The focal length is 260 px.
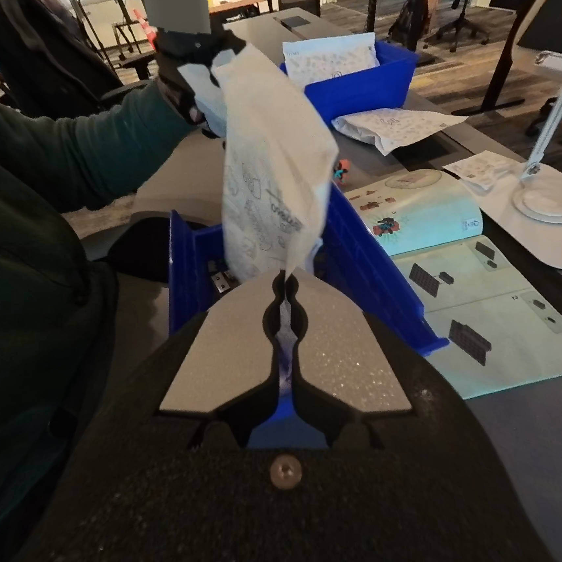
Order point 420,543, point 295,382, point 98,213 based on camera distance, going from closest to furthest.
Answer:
point 420,543 → point 295,382 → point 98,213

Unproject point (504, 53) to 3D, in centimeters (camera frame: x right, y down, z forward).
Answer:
(156.7, -158.7, 184.1)

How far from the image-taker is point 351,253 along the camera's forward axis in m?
0.324

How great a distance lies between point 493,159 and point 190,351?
625mm

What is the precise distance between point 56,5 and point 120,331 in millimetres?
4162

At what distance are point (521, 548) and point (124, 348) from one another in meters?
0.400

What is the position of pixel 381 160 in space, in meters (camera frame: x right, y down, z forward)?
(0.209, -0.247, 0.545)

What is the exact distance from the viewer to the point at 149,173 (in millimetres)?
456

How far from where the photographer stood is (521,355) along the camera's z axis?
0.271 metres

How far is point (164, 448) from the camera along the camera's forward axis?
0.185 ft

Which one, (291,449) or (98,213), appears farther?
(98,213)

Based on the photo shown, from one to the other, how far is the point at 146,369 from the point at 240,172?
3.76 inches

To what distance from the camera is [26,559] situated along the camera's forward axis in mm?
42

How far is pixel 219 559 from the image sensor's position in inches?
1.54

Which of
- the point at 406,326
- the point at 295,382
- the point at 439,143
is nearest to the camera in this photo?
the point at 295,382

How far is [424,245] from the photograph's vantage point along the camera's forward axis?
0.377 metres

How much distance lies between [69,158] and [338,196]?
0.411m

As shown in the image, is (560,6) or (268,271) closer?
(268,271)

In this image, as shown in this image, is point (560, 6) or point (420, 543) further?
point (560, 6)

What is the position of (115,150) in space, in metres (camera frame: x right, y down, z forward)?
(-0.253, -0.200, 0.415)

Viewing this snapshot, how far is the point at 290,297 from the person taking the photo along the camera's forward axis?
4.74 inches

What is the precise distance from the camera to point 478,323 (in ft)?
0.980

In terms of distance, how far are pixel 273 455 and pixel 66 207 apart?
568 millimetres
